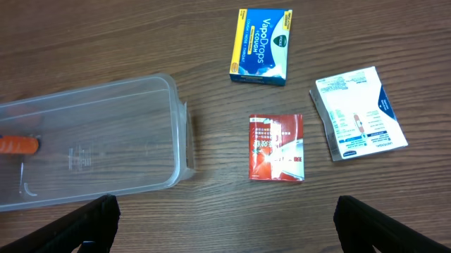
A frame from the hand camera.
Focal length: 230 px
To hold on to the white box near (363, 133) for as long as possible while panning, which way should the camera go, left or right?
Right
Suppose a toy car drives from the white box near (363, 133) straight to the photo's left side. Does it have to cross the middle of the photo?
Yes
